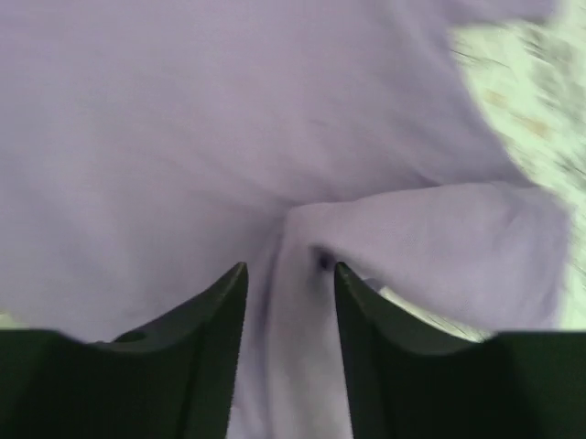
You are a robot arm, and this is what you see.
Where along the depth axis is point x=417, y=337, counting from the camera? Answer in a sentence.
I'd estimate 2.9 inches.
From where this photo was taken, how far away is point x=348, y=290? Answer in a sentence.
Its depth is about 4.3 inches.
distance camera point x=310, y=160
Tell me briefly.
Roughly 9.4 inches.
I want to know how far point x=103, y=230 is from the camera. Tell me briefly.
Roughly 9.0 inches.
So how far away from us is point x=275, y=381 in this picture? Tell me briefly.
9.1 inches.
